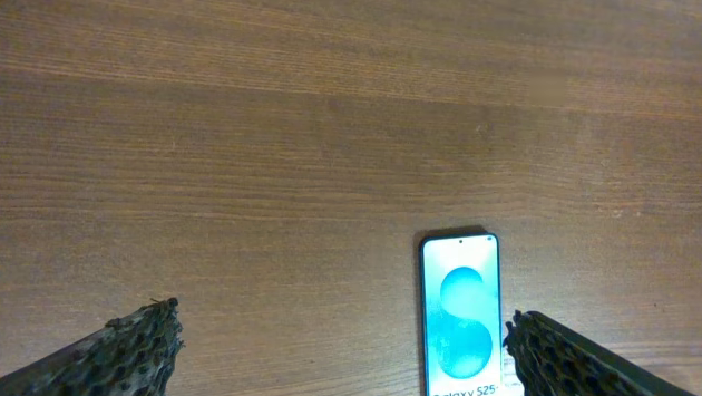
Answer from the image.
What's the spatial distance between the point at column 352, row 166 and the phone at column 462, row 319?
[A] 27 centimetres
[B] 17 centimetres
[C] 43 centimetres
B
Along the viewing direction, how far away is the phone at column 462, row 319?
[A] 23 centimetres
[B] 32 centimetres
B
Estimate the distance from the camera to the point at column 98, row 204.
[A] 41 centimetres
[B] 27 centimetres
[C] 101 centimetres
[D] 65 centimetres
B
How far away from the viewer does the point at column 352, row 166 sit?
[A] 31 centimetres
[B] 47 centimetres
A
